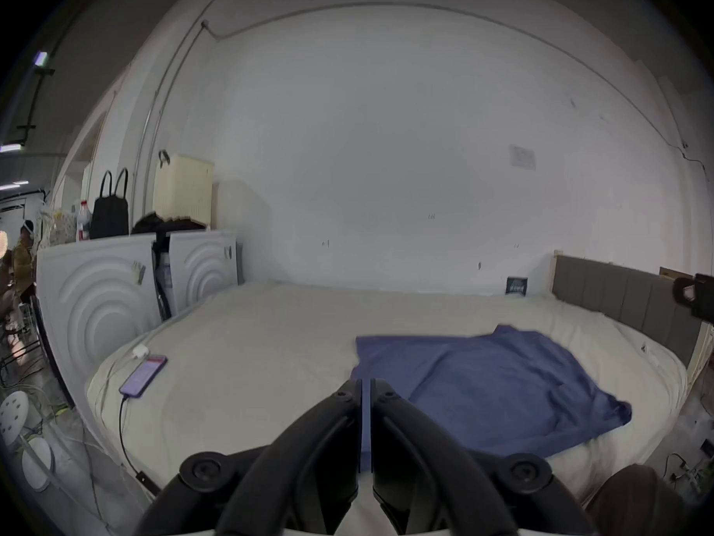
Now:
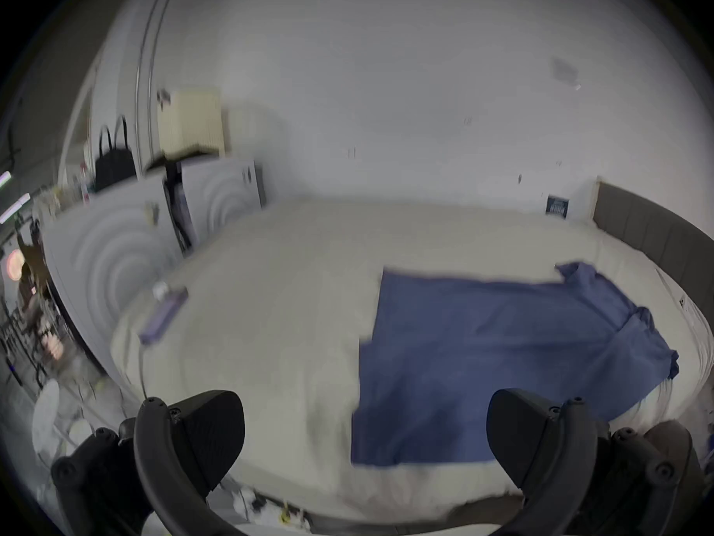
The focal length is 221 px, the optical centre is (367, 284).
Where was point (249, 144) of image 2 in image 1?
[234, 219]
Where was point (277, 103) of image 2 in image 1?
[264, 183]
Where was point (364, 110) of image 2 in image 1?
[342, 199]
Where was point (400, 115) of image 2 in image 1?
[375, 206]
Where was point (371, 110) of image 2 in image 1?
[348, 200]
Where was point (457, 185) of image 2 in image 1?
[426, 272]
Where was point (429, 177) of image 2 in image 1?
[400, 266]
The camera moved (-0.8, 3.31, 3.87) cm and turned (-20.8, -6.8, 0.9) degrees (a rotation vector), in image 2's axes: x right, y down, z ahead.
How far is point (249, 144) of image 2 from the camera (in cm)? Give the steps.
In image 1: (234, 219)
Lens distortion: too large to triangulate
Depth ≈ 116.4 cm
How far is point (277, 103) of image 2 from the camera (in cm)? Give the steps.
In image 1: (264, 183)
Lens distortion: too large to triangulate
Depth ≈ 100.5 cm
